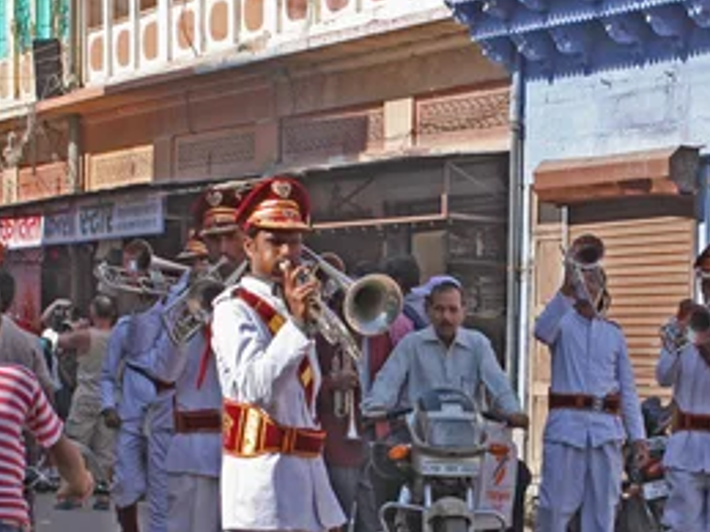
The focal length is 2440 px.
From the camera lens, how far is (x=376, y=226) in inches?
1002

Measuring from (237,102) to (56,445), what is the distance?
23163 millimetres

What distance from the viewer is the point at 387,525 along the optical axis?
41.6ft

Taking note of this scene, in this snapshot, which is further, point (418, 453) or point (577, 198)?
point (577, 198)

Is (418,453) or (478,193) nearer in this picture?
(418,453)

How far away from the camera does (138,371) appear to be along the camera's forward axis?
13.0 meters

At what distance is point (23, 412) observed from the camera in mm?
6809

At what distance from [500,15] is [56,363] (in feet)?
19.5

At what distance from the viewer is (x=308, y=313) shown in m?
8.60

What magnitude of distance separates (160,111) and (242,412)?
935 inches

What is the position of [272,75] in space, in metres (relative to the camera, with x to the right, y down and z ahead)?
(-0.96, -2.22, 28.61)

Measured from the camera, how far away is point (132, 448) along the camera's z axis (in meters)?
13.8

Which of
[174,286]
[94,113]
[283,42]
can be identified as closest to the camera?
[174,286]

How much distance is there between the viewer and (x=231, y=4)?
98.4ft

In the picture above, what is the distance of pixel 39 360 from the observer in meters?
11.6

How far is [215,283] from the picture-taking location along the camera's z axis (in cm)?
1004

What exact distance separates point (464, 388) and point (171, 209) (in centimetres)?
1725

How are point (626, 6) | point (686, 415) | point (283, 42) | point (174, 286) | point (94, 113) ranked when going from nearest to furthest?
point (174, 286) < point (686, 415) < point (626, 6) < point (283, 42) < point (94, 113)

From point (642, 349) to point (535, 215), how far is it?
1.96m

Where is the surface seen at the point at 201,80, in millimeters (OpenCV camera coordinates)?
(-1893, -2283, 30275)

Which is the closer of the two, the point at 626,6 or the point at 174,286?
the point at 174,286

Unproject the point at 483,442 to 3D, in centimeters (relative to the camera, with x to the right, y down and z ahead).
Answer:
(67, 91, 1256)

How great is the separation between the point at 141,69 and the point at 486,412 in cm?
2060
